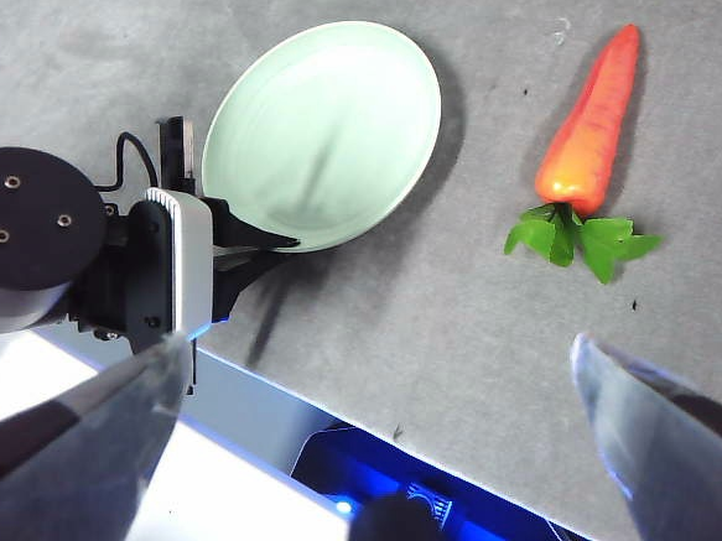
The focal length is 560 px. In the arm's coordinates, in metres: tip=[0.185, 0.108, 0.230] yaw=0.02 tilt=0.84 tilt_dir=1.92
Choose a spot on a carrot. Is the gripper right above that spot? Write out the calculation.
Carrot: at (576, 168)
Spot straight below the gripper: (511, 432)
Error right in the image ≈ 0.054 m
Error up in the image ≈ 0.141 m
Image right, in the arm's axes = (cos(yaw), sin(yaw)) = (cos(0.02), sin(0.02)) = (1.000, 0.020)
Image up, in the arm's axes = (-sin(yaw), cos(yaw)) = (-0.020, 1.000)
Move = error right × image right + error up × image up = 0.054 × (1.000, 0.020) + 0.141 × (-0.020, 1.000) = (0.051, 0.142) m
New position = tip + move = (0.185, 0.108) + (0.051, 0.142) = (0.236, 0.250) m
Length of the move = √(0.051² + 0.142²) = 0.151 m
Lined up (within 0.02 m)? 0.151 ≥ 0.02, so no
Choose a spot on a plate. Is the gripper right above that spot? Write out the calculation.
Plate: at (322, 135)
Spot straight below the gripper: (511, 432)
Error right in the image ≈ -0.131 m
Error up in the image ≈ 0.228 m
Image right, in the arm's axes = (cos(yaw), sin(yaw)) = (cos(0.02), sin(0.02)) = (1.000, 0.020)
Image up, in the arm's axes = (-sin(yaw), cos(yaw)) = (-0.020, 1.000)
Move = error right × image right + error up × image up = -0.131 × (1.000, 0.020) + 0.228 × (-0.020, 1.000) = (-0.136, 0.225) m
New position = tip + move = (0.185, 0.108) + (-0.136, 0.225) = (0.049, 0.333) m
Length of the move = √((-0.136)² + 0.225²) = 0.263 m
Lined up (within 0.02 m)? 0.263 ≥ 0.02, so no
